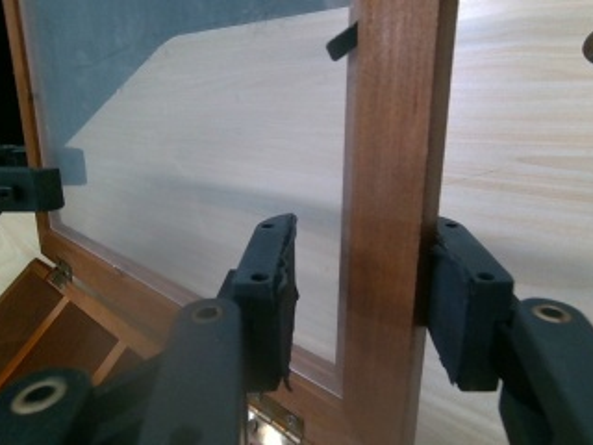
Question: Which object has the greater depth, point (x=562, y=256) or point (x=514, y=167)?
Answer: point (x=514, y=167)

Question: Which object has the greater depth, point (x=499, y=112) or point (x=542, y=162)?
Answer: point (x=499, y=112)

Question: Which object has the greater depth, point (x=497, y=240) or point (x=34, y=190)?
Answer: point (x=34, y=190)

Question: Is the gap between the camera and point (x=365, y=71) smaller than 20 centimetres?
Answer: Yes.

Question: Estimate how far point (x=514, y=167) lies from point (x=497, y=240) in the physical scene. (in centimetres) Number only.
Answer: 4.4

